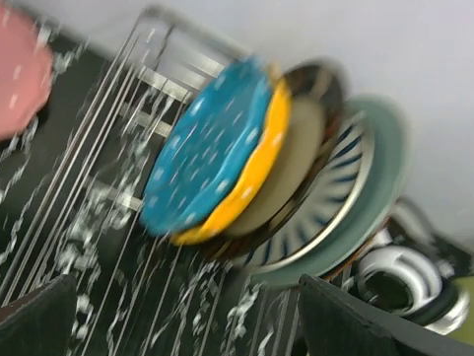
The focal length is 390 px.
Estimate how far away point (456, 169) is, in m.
0.50
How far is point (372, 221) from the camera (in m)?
0.32
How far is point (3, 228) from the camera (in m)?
0.41
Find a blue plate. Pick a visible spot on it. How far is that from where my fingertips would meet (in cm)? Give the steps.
Where the fingertips would meet: at (185, 283), depth: about 14.9 cm
Blue plate: at (213, 139), depth: about 38.0 cm
Ahead = object depth - fingertip depth = 38.0 - 14.9 = 23.1 cm
Right of the fingertips: about 2.4 cm
Down from the fingertips: about -11.1 cm
Total distance = sqrt(ahead^2 + right^2 + down^2) = sqrt(23.1^2 + 2.4^2 + (-11.1)^2) = 25.7 cm
